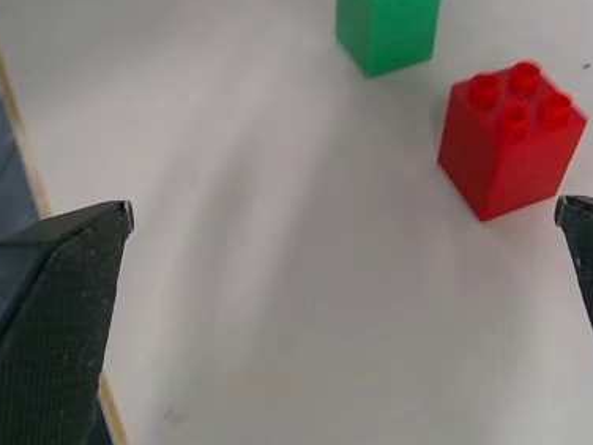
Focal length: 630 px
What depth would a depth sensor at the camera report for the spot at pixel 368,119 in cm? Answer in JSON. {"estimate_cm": 23.6}
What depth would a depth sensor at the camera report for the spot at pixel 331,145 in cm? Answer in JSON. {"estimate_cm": 22.9}
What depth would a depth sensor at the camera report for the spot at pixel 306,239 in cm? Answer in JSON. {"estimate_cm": 20.5}
